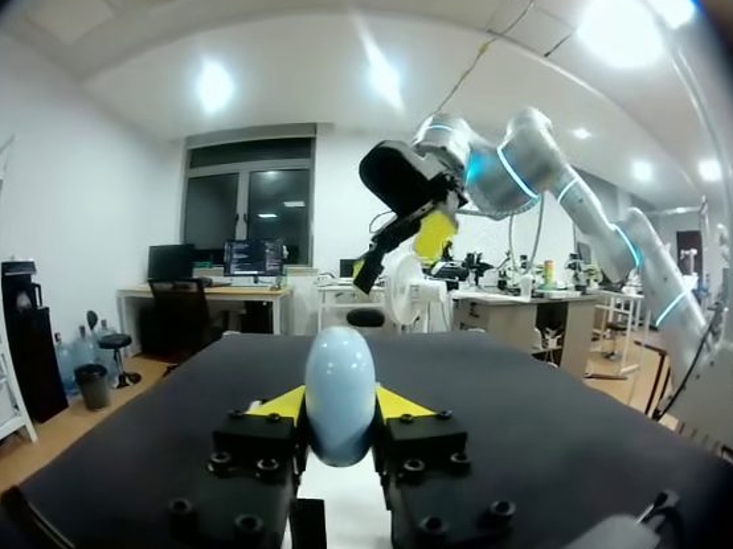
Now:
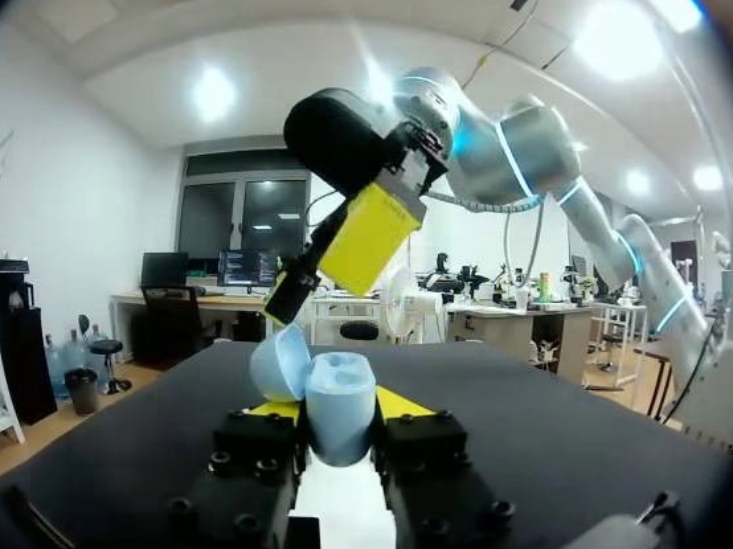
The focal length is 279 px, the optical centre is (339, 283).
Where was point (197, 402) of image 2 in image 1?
[211, 396]
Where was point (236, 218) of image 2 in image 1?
[241, 209]
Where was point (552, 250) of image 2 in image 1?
[556, 237]
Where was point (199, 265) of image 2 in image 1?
[205, 256]
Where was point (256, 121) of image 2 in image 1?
[257, 111]
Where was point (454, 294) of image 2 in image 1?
[459, 281]
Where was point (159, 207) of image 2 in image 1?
[163, 200]
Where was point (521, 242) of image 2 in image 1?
[526, 229]
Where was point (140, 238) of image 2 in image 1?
[145, 232]
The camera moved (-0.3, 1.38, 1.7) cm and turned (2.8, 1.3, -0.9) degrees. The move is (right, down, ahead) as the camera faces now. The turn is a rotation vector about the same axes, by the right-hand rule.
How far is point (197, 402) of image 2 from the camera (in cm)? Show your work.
In image 1: (211, 396)
Lens distortion: too large to triangulate
Estimated depth ≈ 30.4 cm
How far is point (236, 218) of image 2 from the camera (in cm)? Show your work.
In image 1: (241, 209)
Lens distortion: too large to triangulate
Estimated depth ≈ 285.6 cm
